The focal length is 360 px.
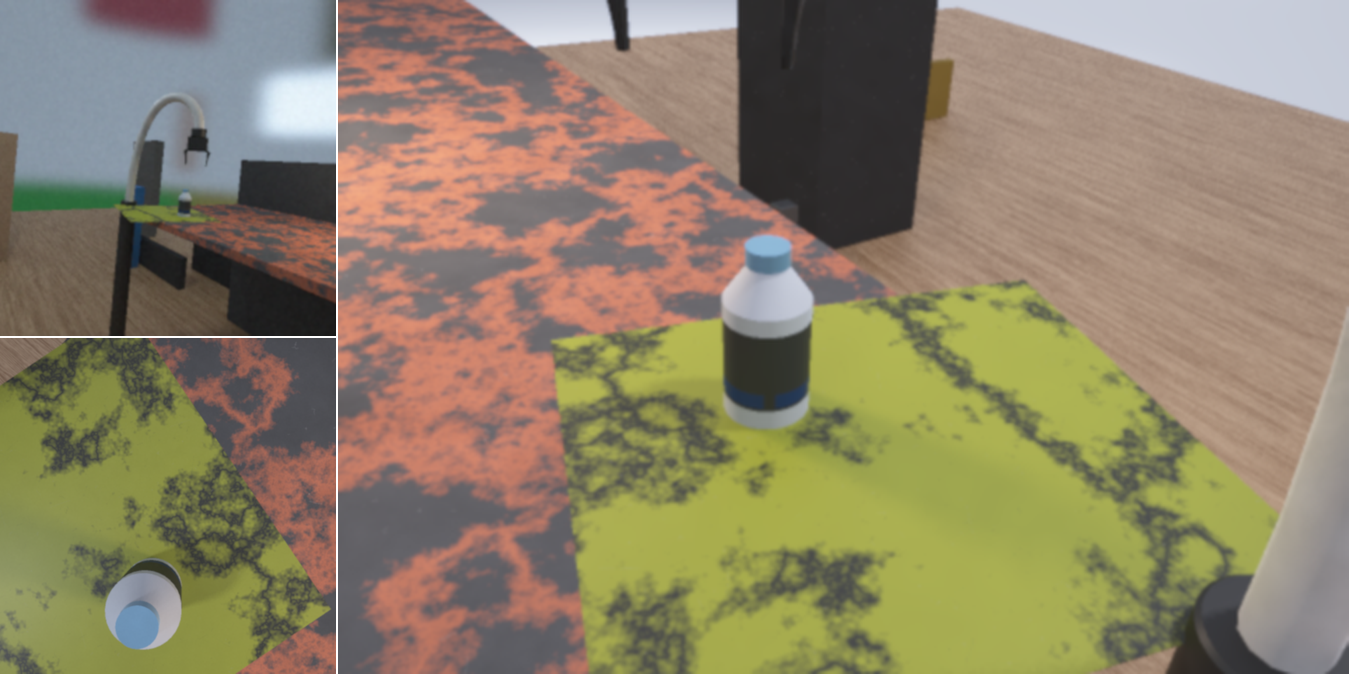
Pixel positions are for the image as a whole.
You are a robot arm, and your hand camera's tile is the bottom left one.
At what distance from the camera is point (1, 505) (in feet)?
1.25

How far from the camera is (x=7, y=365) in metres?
1.27

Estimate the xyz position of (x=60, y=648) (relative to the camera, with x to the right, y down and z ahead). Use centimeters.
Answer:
(-11.1, 14.8, 37.7)

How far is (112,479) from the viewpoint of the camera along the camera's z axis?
37.6cm

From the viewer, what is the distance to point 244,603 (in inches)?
14.53

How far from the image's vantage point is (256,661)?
0.37 meters

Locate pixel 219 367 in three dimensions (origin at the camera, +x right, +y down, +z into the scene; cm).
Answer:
(5.5, -14.6, 37.3)

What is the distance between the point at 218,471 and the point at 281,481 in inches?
2.60

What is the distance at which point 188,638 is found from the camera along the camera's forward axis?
371 millimetres

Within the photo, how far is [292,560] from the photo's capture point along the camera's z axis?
0.37 meters

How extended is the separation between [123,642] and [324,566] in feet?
0.75

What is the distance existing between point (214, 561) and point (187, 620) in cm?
6.7

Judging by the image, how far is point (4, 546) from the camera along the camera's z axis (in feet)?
1.25

